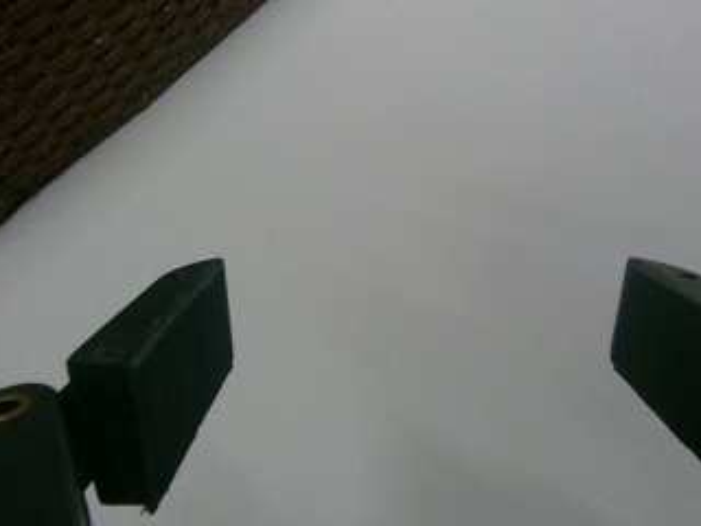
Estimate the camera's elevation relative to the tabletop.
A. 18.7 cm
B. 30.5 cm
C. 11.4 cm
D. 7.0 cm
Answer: A.
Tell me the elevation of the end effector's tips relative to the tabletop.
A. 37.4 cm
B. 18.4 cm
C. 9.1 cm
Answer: C.
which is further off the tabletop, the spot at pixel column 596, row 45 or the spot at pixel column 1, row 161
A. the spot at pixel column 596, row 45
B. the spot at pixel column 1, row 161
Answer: B.
